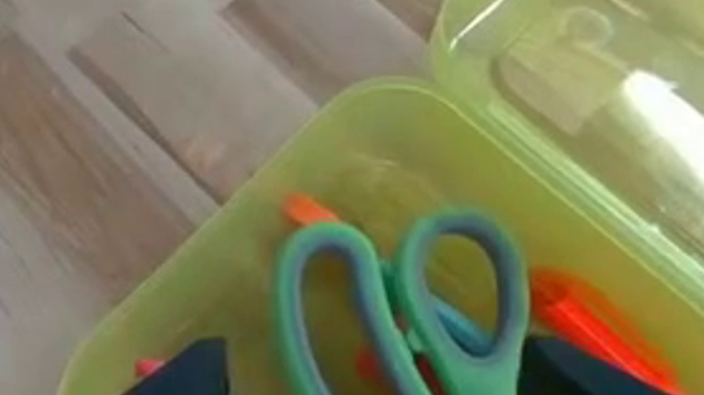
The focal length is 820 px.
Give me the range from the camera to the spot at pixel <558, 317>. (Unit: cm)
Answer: Approx. 23.8 cm.
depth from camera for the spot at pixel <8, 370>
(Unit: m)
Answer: Approx. 0.223 m.
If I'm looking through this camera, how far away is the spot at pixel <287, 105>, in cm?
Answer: Approx. 26.5 cm.
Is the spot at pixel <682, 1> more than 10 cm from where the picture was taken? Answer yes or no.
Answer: Yes.
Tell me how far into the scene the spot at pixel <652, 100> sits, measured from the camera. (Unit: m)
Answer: Approx. 0.284 m.
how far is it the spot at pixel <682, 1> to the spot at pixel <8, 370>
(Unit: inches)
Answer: Approx. 10.1 in.
